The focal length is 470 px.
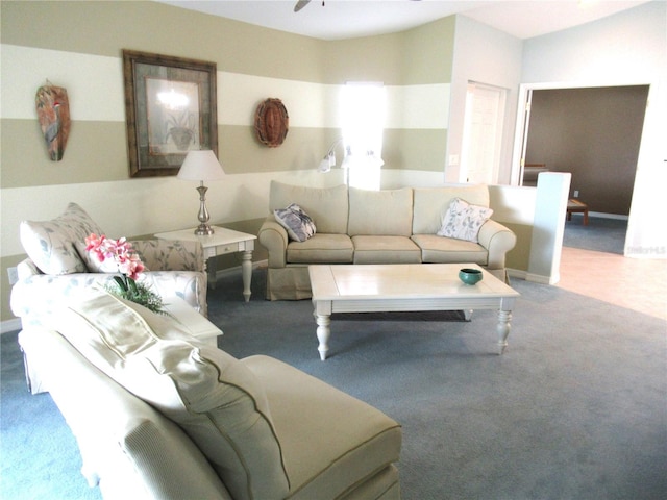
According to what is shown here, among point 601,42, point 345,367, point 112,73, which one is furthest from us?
point 601,42

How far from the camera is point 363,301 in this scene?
9.67 feet

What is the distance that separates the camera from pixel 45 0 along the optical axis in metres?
3.21

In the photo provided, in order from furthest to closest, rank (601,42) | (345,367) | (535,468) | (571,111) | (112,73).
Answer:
(571,111)
(601,42)
(112,73)
(345,367)
(535,468)

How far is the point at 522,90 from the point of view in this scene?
622 cm

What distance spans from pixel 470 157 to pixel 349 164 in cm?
181

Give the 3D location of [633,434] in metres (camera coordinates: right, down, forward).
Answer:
(1.47, 0.91, 2.32)

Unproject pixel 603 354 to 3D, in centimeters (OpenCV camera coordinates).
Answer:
(182, 70, 319)

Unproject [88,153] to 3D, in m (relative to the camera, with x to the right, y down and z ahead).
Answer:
(-1.86, -0.73, 3.60)

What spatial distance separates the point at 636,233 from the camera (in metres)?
5.81

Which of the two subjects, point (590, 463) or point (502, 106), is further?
point (502, 106)

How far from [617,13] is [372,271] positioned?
4.55 m

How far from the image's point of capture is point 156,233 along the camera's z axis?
4133 millimetres

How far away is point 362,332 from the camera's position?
3496 millimetres

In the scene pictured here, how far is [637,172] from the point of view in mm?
5664

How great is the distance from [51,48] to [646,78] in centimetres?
596

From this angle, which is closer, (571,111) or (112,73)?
(112,73)

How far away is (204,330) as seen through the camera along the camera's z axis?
2203 millimetres

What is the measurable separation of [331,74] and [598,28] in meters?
3.21

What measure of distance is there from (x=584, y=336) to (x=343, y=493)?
2729 mm

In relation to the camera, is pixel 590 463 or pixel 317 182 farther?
pixel 317 182

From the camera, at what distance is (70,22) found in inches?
133

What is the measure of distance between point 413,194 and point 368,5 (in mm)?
1787
